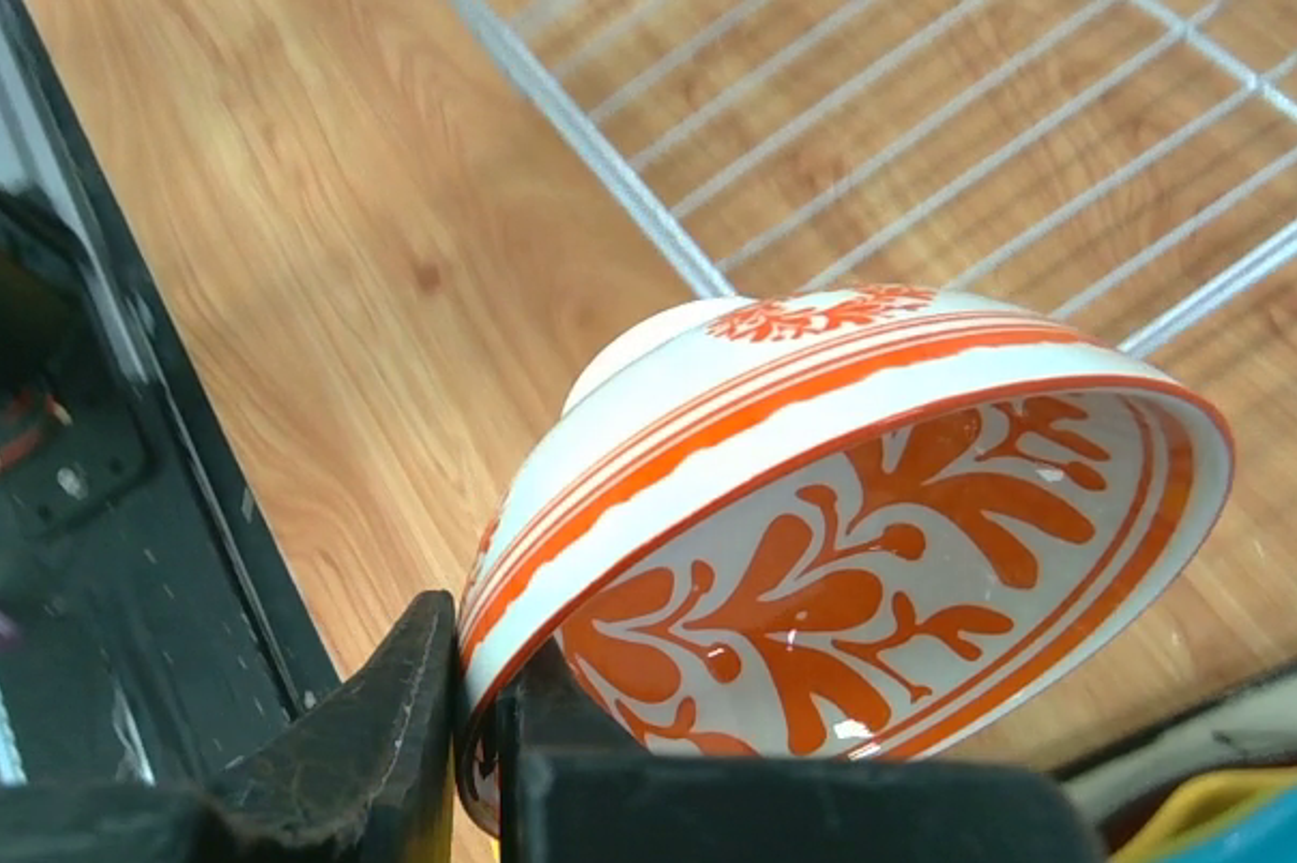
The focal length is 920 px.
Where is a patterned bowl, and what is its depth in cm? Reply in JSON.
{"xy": [866, 492], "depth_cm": 16.5}
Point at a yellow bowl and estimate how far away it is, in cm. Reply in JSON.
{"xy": [1220, 795], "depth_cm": 23.9}
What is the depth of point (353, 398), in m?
0.404
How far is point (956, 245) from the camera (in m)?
0.352
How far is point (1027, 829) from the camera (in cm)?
3.3
